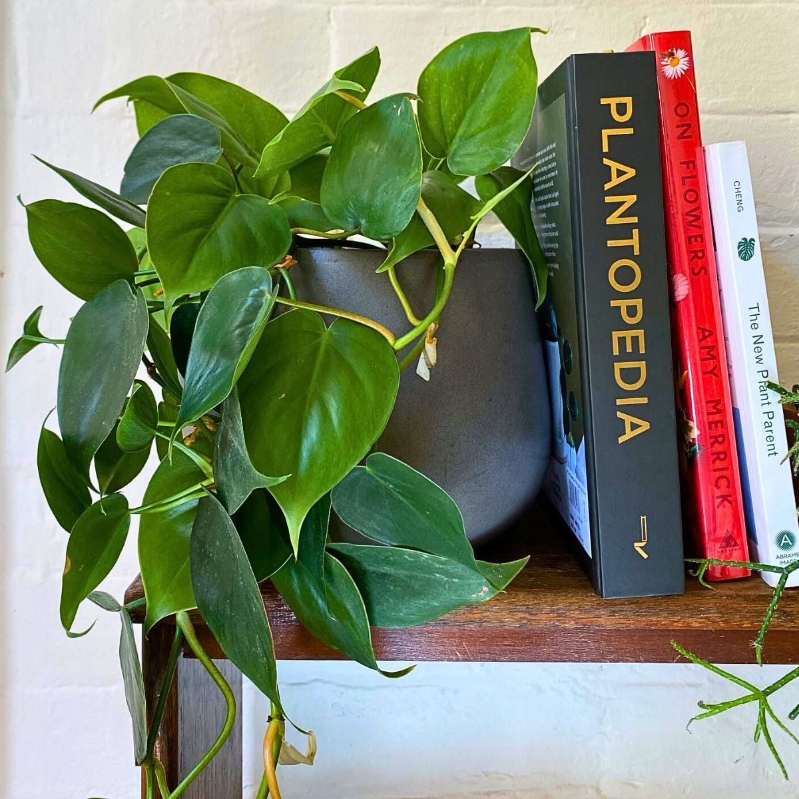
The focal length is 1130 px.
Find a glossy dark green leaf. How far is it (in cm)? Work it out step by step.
Location: (315, 403)
Endpoints: (293, 544), (336, 319)
Size in pixels = √((336 − 293)² + (544 − 319)²) = 229 px
Physical size ≈ 9.3 cm
Depth = focal length × physical size ÷ size in pixels = 1130 × 9.3 ÷ 229 = 45.9 cm
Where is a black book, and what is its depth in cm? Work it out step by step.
Location: (608, 320)
Endpoints: (588, 56), (628, 596)
Size in pixels = √((628 − 588)² + (596 − 56)²) = 541 px
Physical size ≈ 25.2 cm
Depth = focal length × physical size ÷ size in pixels = 1130 × 25.2 ÷ 541 = 52.6 cm
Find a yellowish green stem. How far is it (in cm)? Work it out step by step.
Location: (340, 314)
Endpoints: (279, 296), (395, 336)
Size in pixels = √((395 − 279)² + (336 − 296)²) = 123 px
Physical size ≈ 5.2 cm
Depth = focal length × physical size ÷ size in pixels = 1130 × 5.2 ÷ 123 = 47.8 cm
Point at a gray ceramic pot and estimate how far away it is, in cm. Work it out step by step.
Location: (467, 377)
Endpoints: (378, 250), (527, 507)
Size in pixels = √((527 − 378)² + (507 − 250)²) = 297 px
Physical size ≈ 14.1 cm
Depth = focal length × physical size ÷ size in pixels = 1130 × 14.1 ÷ 297 = 53.6 cm
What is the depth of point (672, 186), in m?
0.557
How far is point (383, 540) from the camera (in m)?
0.499
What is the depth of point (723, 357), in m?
0.559
